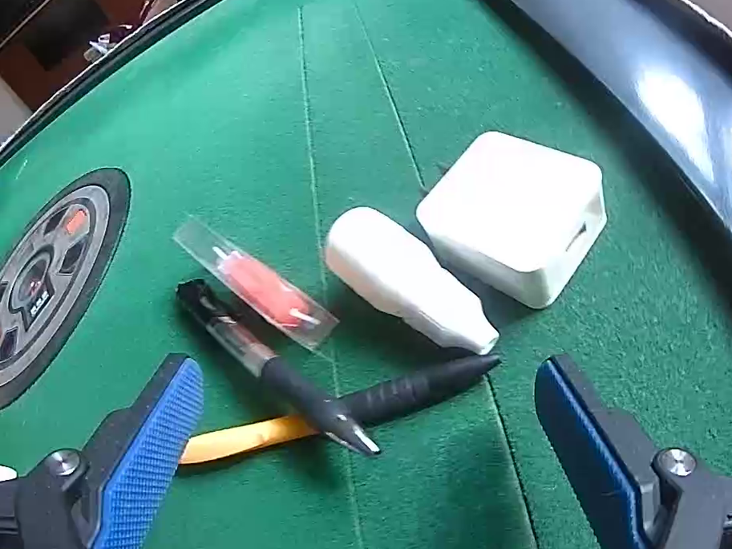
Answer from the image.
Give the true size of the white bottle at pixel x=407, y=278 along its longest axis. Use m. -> 0.066 m
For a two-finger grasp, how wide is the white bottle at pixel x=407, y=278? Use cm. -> 2.3 cm
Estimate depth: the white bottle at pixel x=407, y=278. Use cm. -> 15.1 cm
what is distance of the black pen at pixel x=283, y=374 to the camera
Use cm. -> 15.9 cm
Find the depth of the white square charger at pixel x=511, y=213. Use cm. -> 14.5 cm
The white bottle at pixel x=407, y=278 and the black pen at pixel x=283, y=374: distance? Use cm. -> 5.4 cm
